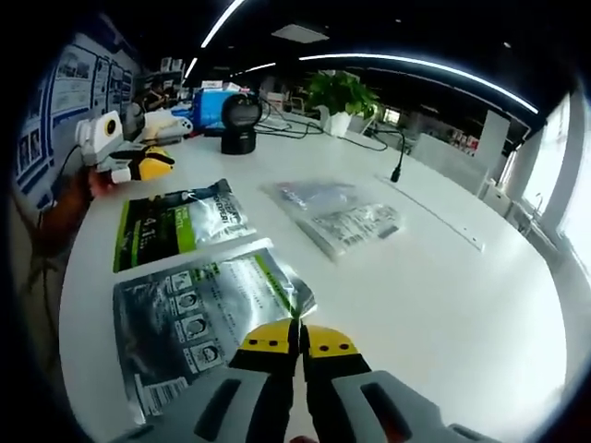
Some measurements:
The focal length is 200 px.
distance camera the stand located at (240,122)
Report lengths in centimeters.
Maybe 35.0cm.
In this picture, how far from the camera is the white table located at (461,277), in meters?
It's roughly 0.188m from the lens.
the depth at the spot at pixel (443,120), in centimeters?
The depth is 348.3cm.
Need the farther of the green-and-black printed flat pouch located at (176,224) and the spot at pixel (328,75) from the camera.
That's the spot at pixel (328,75).
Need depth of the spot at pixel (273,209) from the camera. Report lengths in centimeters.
The camera is 23.4cm from the spot at pixel (273,209).
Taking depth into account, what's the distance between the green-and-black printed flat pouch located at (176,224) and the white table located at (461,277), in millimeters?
Looks like 341mm.
